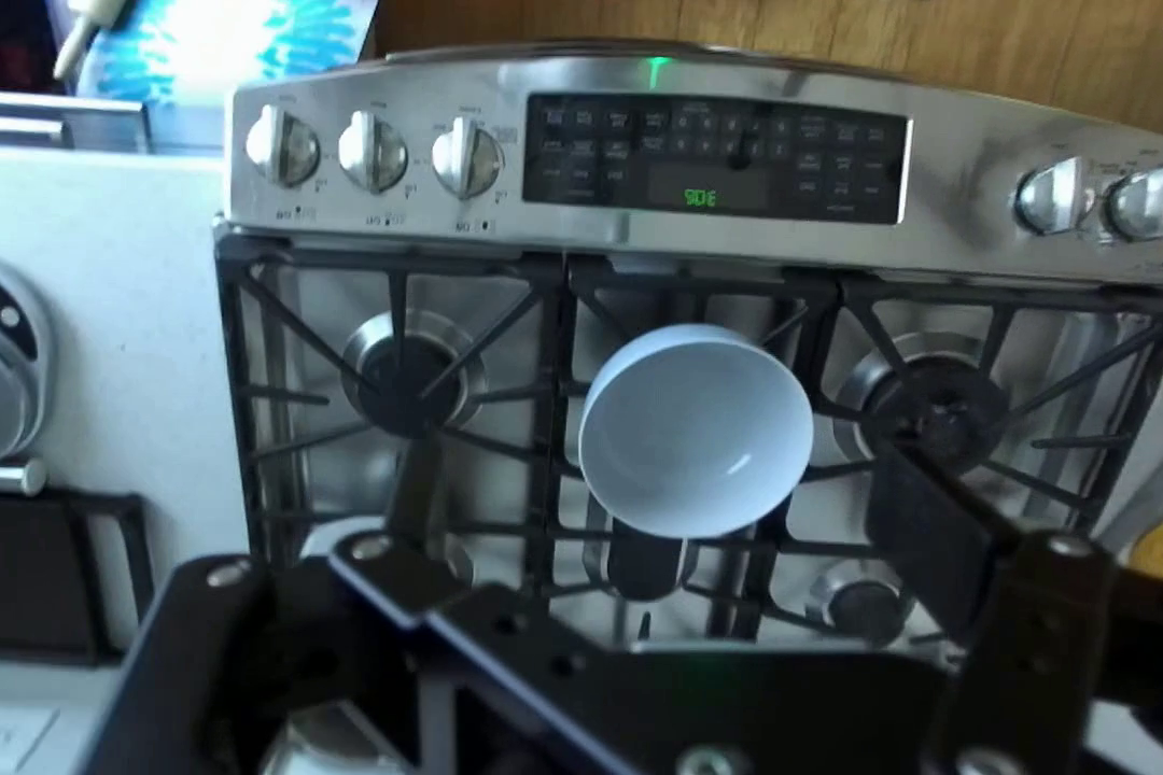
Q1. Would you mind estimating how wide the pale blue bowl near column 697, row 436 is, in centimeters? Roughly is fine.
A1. 17 centimeters.

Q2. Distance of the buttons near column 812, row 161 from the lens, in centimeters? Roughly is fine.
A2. 58 centimeters.

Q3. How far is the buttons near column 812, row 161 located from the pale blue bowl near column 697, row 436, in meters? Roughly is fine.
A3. 0.22 meters.

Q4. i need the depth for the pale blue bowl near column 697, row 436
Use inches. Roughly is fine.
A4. 24 inches.

